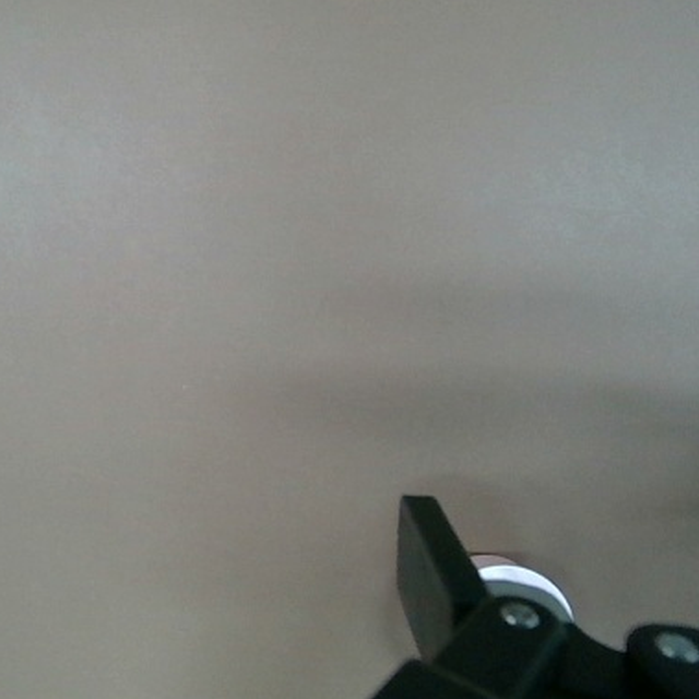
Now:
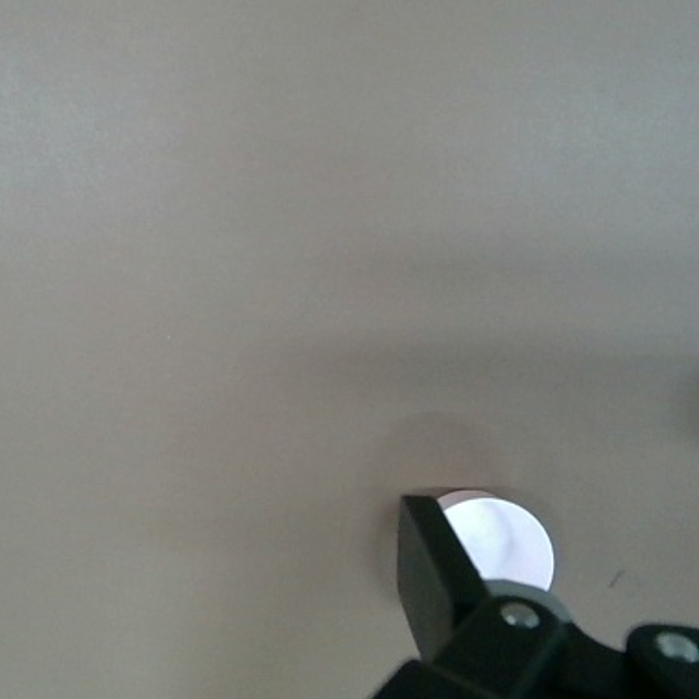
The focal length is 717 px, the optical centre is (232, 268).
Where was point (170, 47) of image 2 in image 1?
[198, 94]
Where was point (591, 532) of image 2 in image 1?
[611, 603]
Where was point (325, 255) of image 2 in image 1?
[346, 309]
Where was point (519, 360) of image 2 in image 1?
[540, 423]
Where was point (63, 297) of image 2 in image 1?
[78, 342]
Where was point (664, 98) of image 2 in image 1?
[692, 163]
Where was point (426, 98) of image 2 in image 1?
[453, 155]
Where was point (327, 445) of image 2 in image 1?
[342, 503]
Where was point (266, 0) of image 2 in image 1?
[296, 52]
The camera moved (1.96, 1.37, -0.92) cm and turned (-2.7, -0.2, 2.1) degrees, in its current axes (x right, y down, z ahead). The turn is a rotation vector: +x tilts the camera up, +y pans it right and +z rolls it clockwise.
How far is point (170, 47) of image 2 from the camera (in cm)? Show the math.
Same point in image 1: (198, 94)
Lens distortion: small
Without the rotation = (198, 94) rotated by (2.7, 0.2, -2.1) degrees = (193, 59)
Disparity in x = 193 - 170 = 23 px
Pixels from centre = 193 - 232 = -39 px
Depth = (focal length * move right - pixels from centre * move ahead) / disparity = (717 * 1.96 - (-39) * (-0.92)) / 23 = (1405.32 - 35.88) / 23 = 1369.44 / 23 = 59.5 cm
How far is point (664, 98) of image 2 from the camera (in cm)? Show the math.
Same point in image 1: (692, 163)
Lens distortion: small
Without the rotation = (692, 163) rotated by (2.7, 0.2, -2.1) degrees = (695, 111)
Disparity in x = 695 - 664 = 31 px
Pixels from centre = 695 - 232 = 463 px
Depth = (focal length * move right - pixels from centre * move ahead) / disparity = (717 * 1.96 - 463 * (-0.92)) / 31 = (1405.32 - (-425.96)) / 31 = 1831.28 / 31 = 59.1 cm
